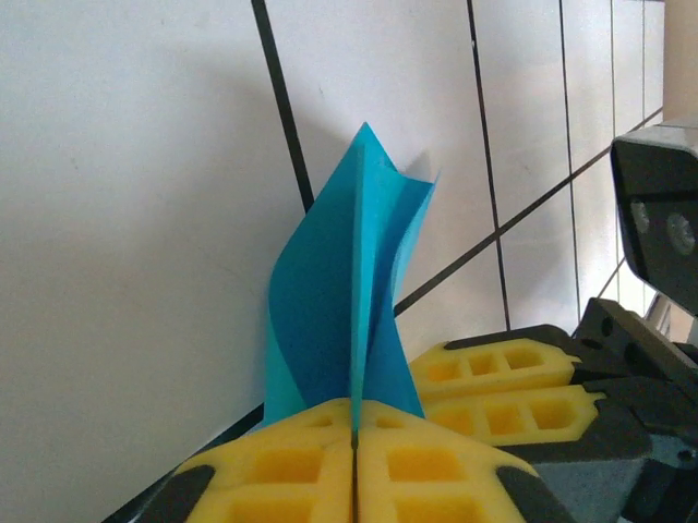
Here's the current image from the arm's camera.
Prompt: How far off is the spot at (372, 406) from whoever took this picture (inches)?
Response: Around 3.3 inches

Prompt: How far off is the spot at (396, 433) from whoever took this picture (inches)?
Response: Around 2.9 inches

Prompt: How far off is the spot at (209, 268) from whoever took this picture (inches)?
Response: Around 3.7 inches

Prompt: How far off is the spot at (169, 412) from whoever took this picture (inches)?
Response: Around 3.5 inches

